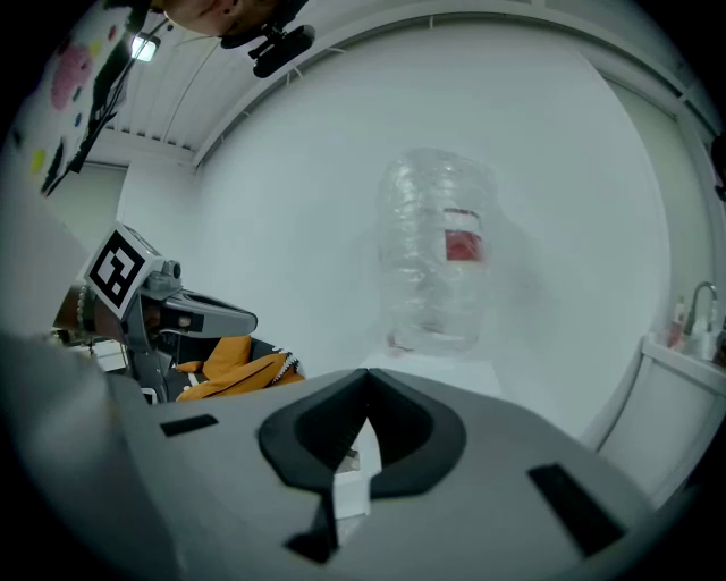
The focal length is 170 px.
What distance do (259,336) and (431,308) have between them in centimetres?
106.0

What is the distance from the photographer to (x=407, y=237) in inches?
12.81

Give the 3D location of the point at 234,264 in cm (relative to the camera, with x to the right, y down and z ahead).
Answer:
(-92.8, -16.2, 100.1)

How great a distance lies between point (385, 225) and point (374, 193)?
296mm

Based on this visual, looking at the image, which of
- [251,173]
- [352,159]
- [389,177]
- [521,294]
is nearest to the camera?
[389,177]

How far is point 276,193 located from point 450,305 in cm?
97.8

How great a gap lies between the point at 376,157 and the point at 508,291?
2.197 ft

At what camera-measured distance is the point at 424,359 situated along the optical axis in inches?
14.22

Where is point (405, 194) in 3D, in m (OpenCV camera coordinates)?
(0.077, -0.193, 0.323)

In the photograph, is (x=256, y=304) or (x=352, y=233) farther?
(x=256, y=304)

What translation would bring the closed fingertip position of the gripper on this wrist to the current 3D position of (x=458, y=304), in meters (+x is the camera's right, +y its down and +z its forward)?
(0.179, -0.022, 0.196)

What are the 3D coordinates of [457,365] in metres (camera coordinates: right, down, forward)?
(0.195, 0.170, 0.330)

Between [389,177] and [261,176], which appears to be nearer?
[389,177]

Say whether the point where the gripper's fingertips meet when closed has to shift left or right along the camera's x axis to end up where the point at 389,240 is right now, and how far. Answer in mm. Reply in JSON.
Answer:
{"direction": "right", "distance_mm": 53}

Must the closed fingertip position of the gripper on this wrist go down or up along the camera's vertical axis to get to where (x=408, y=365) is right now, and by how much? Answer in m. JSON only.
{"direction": "down", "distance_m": 0.118}

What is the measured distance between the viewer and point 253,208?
0.874m

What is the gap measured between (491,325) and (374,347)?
16.93 inches

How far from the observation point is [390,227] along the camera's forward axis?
0.355 m

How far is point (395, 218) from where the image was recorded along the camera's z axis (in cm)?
34.4

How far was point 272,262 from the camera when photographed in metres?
0.832

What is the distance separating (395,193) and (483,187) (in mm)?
184

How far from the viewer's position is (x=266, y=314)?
2.947 ft

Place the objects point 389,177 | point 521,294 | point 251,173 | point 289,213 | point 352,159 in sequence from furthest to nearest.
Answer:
point 251,173, point 289,213, point 352,159, point 521,294, point 389,177

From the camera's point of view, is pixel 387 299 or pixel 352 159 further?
pixel 352 159

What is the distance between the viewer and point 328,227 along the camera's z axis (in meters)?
0.679

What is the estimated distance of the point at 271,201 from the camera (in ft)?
2.635

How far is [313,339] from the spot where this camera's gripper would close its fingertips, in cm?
74.8
